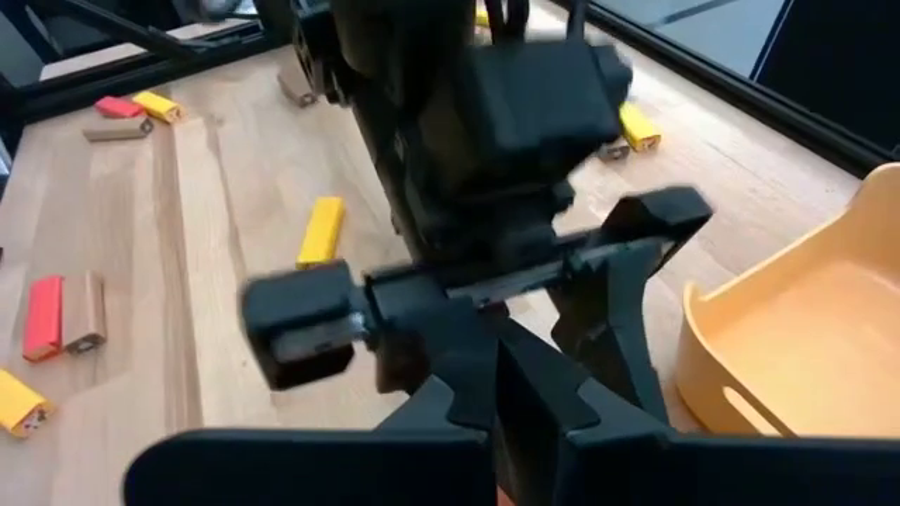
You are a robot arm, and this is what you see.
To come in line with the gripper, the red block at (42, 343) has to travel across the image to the right.
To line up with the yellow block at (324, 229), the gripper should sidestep left.
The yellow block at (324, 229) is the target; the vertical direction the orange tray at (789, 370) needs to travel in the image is up.
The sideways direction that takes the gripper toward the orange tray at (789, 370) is right.
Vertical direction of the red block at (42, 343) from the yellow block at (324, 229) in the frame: down
